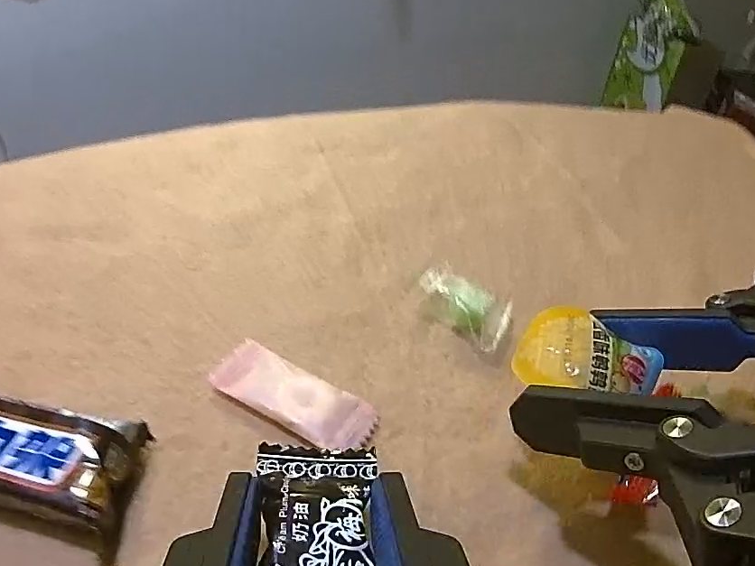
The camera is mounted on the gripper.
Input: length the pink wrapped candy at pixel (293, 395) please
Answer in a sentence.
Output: The estimate for the length of the pink wrapped candy at pixel (293, 395) is 2.0 inches.
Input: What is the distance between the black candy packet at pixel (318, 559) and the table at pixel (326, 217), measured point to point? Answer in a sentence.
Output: A string stretched from the black candy packet at pixel (318, 559) to the table at pixel (326, 217) would measure 5.9 inches.
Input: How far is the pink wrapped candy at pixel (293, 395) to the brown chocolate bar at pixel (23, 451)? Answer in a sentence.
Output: The pink wrapped candy at pixel (293, 395) and the brown chocolate bar at pixel (23, 451) are 3.1 inches apart.
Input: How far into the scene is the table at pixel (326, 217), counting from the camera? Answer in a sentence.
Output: The table at pixel (326, 217) lies at roughly 8.8 inches from the camera.
